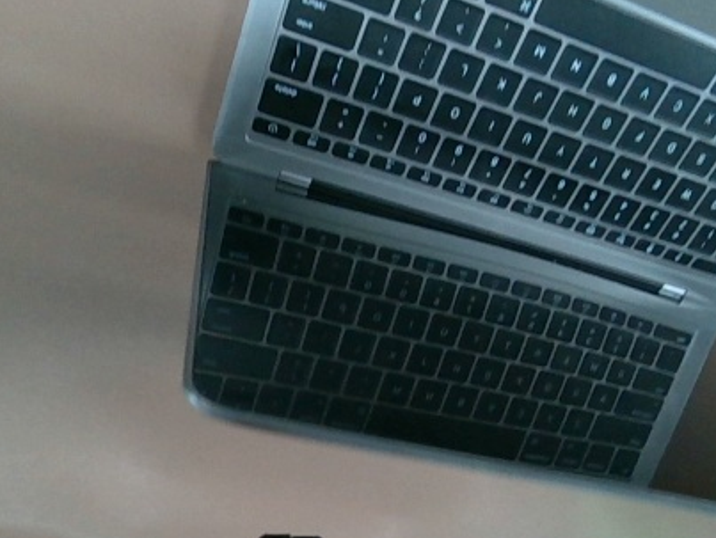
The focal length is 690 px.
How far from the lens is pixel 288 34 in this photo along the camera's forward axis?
293 millimetres

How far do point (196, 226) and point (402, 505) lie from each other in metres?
0.24

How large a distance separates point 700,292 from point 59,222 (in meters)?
0.34

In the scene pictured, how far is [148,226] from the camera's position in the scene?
0.33 m

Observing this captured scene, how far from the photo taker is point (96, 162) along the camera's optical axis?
0.31m

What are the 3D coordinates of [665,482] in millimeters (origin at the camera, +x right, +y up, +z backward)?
(91, -64, -203)

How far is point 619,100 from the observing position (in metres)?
0.33

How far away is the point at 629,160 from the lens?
1.125 ft

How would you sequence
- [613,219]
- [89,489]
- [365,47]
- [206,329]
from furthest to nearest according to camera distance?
[89,489] → [613,219] → [365,47] → [206,329]

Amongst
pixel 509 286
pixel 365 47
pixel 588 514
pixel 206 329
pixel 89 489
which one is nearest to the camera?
pixel 206 329

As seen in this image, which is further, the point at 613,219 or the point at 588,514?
the point at 588,514

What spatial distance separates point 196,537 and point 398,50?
33.5 cm

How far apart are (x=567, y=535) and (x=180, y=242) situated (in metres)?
0.36

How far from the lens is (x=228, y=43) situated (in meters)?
0.29

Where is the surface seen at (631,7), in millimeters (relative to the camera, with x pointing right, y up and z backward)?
(117, 111, -306)

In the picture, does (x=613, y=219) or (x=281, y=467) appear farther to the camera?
(x=281, y=467)

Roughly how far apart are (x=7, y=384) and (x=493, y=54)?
302 millimetres

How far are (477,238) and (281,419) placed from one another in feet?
0.76

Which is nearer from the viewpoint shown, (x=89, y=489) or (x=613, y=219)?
(x=613, y=219)

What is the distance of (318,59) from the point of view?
0.982 feet

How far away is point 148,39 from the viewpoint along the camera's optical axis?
0.953ft

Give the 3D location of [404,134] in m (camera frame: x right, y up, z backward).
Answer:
(0.021, 0.061, -0.321)

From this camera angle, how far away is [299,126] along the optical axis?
0.31 meters
